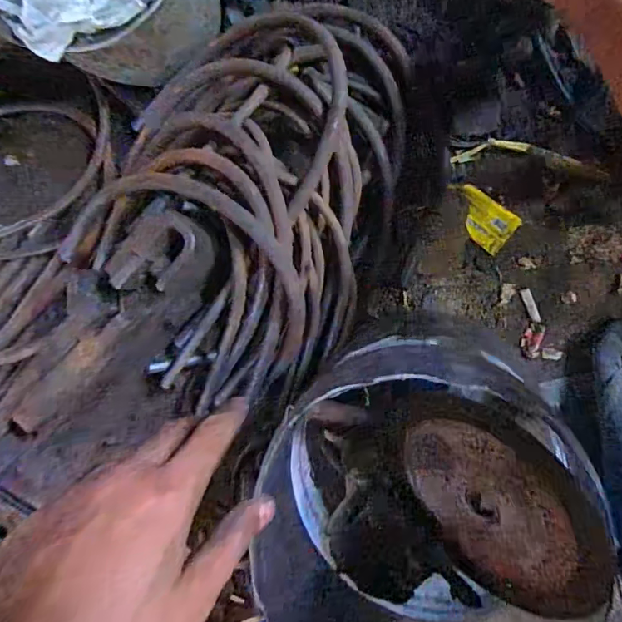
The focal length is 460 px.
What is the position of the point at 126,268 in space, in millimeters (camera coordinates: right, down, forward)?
(-163, -46, 465)

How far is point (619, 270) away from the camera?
49.6 cm

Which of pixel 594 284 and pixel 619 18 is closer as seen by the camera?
pixel 619 18

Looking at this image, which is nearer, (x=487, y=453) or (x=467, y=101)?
(x=487, y=453)

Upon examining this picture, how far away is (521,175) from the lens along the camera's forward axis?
511 millimetres

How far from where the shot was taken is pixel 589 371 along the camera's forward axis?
1.688 feet

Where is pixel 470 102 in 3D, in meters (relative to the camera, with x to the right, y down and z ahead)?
(0.196, -0.257, 0.510)

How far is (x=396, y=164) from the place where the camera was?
0.518 metres

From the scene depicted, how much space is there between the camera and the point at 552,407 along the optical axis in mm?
531

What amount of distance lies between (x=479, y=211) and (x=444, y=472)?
303 mm

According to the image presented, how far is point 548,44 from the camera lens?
46.2 cm

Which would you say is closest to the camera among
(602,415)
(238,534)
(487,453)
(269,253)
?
(238,534)

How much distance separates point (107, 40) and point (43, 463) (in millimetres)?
428

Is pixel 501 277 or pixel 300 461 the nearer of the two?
pixel 300 461

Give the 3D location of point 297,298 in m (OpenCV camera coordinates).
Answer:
(-0.008, -0.018, 0.483)

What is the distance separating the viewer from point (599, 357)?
1.663ft

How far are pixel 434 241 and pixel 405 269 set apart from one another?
0.166ft

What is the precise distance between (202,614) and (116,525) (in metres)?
0.053

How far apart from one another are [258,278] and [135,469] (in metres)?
0.263

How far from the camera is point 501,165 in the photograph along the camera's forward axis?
51.8 cm

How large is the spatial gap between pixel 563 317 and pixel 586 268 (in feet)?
0.219

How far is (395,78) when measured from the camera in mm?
510

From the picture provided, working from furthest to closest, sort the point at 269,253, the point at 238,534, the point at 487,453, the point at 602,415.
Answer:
1. the point at 602,415
2. the point at 269,253
3. the point at 487,453
4. the point at 238,534
